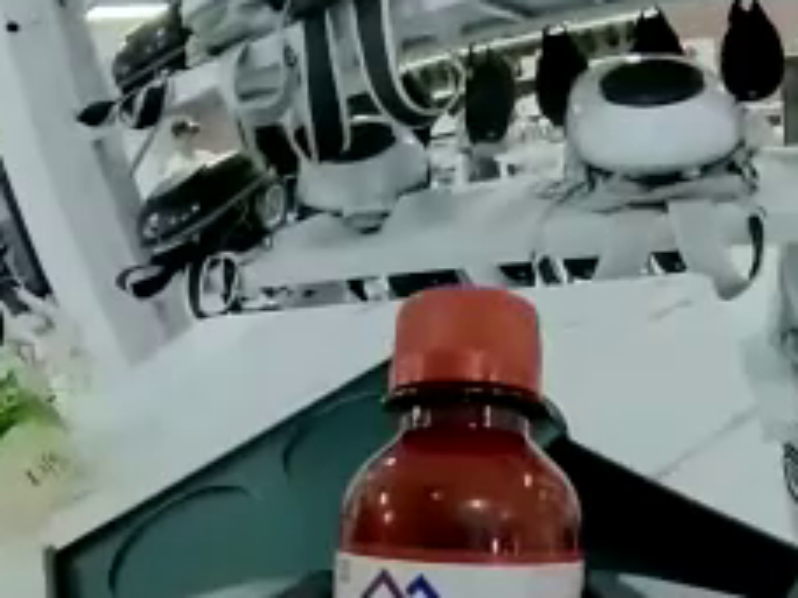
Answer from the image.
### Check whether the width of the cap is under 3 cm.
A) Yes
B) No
A

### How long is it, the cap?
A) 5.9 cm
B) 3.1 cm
B

